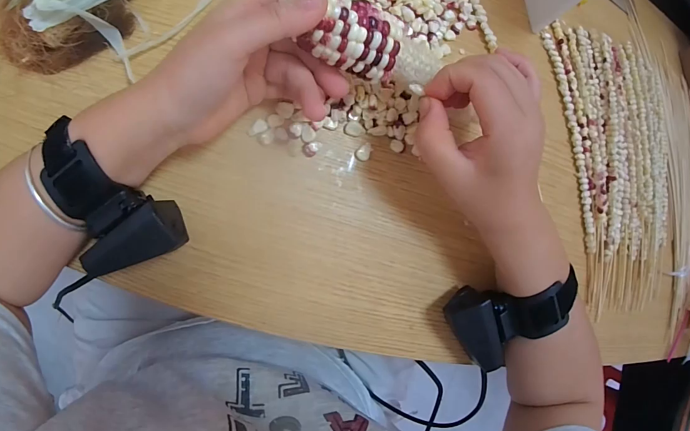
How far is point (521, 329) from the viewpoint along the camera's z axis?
257 millimetres

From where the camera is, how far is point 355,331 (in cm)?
27.6

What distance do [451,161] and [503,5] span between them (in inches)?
8.70

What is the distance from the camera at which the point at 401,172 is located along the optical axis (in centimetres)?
28.4

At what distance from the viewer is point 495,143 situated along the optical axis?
0.192 meters

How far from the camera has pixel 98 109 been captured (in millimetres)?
172

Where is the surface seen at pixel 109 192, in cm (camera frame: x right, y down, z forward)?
(-13.4, -1.0, 19.1)

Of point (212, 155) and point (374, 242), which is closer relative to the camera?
point (212, 155)

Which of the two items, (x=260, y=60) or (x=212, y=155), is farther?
(x=212, y=155)

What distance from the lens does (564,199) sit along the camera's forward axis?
329 millimetres

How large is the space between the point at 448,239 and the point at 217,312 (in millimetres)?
179

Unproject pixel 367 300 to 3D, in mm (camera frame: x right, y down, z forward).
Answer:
(17, 62, 278)

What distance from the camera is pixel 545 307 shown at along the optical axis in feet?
0.793

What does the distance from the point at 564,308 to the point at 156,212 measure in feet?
0.917

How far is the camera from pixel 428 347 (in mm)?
292

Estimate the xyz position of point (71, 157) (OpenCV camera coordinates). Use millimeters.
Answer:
(-145, -27, 167)

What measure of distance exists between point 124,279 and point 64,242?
57mm

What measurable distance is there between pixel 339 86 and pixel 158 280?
0.585 feet

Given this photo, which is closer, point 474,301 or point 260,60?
point 260,60

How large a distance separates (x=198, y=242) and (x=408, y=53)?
0.185 m

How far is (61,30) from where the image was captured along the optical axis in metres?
0.199
